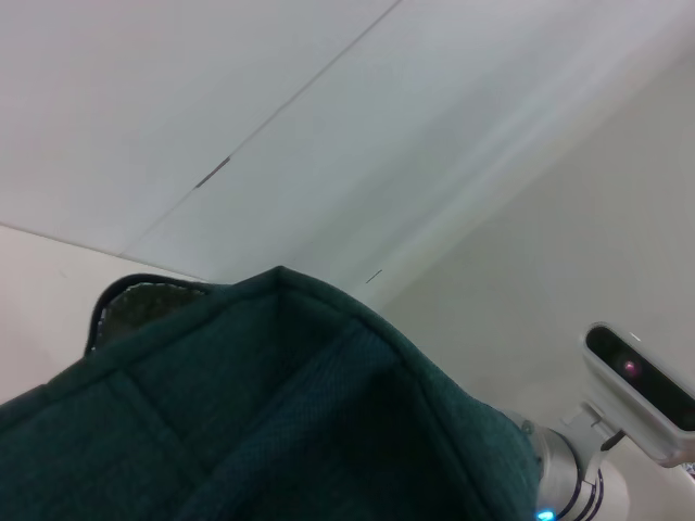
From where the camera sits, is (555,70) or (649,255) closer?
(555,70)

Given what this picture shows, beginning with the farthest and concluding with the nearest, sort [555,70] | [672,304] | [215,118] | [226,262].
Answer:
[672,304] > [555,70] > [226,262] > [215,118]

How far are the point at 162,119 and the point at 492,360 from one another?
4.232ft

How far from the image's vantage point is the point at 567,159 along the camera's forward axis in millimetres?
1607

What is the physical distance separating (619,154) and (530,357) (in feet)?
1.74

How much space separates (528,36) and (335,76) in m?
0.35

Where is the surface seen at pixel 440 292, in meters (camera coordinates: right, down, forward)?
(0.251, 0.073, 1.666)

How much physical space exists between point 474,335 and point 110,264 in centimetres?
118.2

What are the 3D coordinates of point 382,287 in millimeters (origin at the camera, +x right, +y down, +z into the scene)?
(95, 54, 1495)

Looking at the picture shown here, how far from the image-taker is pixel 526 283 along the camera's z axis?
64.45 inches

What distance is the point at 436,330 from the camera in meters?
1.67

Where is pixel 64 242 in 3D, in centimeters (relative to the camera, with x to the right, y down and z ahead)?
(-23.7, -1.8, 57.4)

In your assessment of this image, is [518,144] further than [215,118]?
Yes

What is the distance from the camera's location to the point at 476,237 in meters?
1.65

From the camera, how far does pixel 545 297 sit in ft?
5.35

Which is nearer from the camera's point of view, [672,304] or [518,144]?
[518,144]

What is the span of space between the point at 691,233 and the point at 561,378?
1.487ft

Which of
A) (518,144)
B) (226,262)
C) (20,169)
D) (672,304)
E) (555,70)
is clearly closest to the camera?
(20,169)

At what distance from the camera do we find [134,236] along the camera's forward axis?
2.085 ft

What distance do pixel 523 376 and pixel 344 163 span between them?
1020 mm

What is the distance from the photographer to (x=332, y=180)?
83.3 cm

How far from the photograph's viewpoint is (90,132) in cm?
48.2

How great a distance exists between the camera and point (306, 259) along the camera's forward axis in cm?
101.0
